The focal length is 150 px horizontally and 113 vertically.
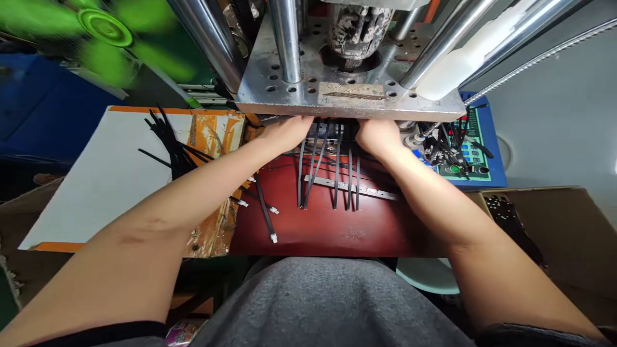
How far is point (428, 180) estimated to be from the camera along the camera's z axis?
0.752 ft

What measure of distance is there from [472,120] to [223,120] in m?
0.702

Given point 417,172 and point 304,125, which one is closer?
point 417,172

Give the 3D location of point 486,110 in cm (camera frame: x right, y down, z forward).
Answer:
(52.7, -24.9, 46.1)

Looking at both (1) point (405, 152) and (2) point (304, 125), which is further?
(2) point (304, 125)

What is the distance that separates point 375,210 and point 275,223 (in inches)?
8.00

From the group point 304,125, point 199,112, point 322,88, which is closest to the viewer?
point 322,88

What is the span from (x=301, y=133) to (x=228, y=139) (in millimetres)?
181

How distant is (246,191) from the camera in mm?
313

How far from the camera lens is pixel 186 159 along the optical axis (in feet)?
1.076

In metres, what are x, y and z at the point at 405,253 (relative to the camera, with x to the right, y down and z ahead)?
(0.180, 0.215, 0.296)

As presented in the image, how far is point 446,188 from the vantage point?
0.222m

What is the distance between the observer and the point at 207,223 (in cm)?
28.3

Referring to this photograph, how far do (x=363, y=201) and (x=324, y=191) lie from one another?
3.27 inches

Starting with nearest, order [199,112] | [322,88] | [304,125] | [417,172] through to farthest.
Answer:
[322,88] → [417,172] → [304,125] → [199,112]

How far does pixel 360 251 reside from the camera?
11.11 inches

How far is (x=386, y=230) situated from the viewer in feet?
0.985

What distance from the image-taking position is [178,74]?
1.968 ft

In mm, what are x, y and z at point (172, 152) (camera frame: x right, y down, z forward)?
(-315, -56, 332)

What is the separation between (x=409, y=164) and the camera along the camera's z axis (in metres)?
0.243

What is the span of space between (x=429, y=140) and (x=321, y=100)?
1.257 feet

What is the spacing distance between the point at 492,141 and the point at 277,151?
2.058 feet
